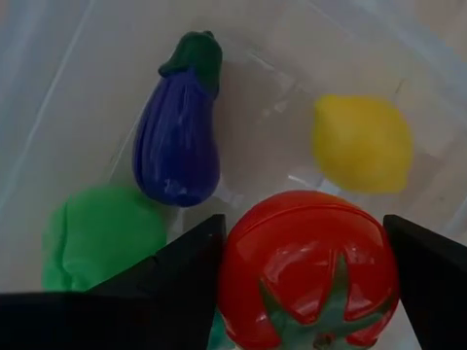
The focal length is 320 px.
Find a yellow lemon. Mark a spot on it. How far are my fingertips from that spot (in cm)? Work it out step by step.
Where the fingertips would meet: at (305, 232), depth ≈ 11.0 cm
Yellow lemon: at (362, 132), depth ≈ 13.0 cm
Forward = object depth − fingertip depth = 13.0 − 11.0 = 2.0 cm
Right of the fingertips ≈ 2.6 cm
Down from the fingertips ≈ -3.8 cm
Straight-line distance = √(forward² + right² + down²) = √(2.0² + 2.6² + (-3.8)²) = 5.0 cm
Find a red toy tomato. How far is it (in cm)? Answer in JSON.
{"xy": [309, 292], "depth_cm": 7.5}
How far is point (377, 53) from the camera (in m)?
0.162
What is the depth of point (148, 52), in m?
0.144
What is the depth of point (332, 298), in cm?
7.6
